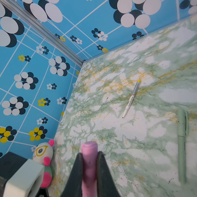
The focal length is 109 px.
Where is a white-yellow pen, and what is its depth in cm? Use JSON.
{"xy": [131, 99], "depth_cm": 35.5}
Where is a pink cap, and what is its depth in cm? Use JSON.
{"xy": [89, 149], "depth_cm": 8.5}
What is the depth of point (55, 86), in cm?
72.1
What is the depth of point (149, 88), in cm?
33.3
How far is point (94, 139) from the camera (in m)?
0.406
